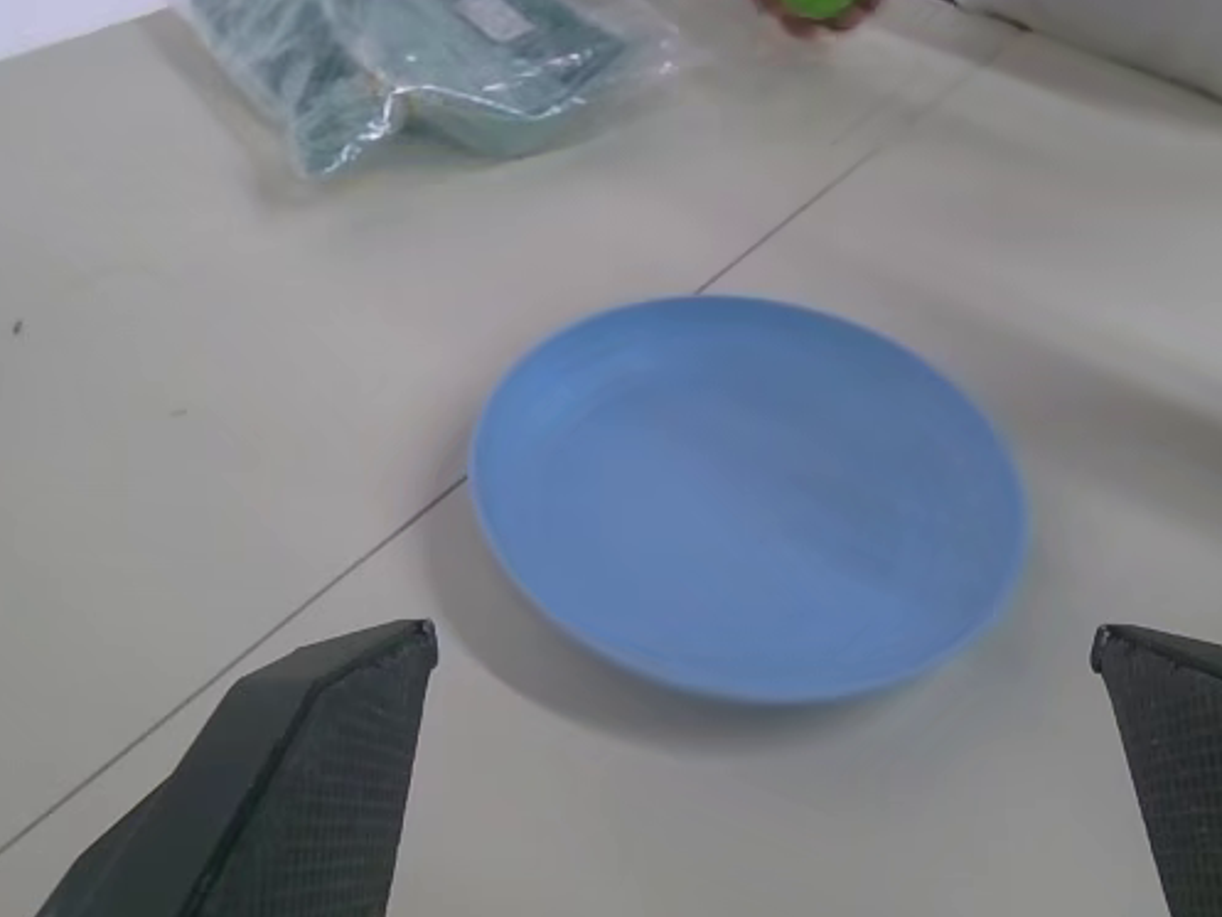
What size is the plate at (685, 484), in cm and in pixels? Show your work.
Physical size ≈ 19.0 cm
Opposite edges: (477, 432), (1019, 568)
Size in pixels = √((1019 − 477)² + (568 − 432)²) = 559 px
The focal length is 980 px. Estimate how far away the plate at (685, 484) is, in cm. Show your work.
Distance from the camera = focal length × physical size ÷ size in pixels = 980 × 19.0 ÷ 559 = 33.3 cm
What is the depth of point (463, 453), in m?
0.367
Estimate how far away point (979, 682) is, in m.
0.318
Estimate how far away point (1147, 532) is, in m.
0.369
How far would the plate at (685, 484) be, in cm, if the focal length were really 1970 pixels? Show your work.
Distance from the camera = focal length × physical size ÷ size in pixels = 1970 × 19.0 ÷ 559 = 67.0 cm
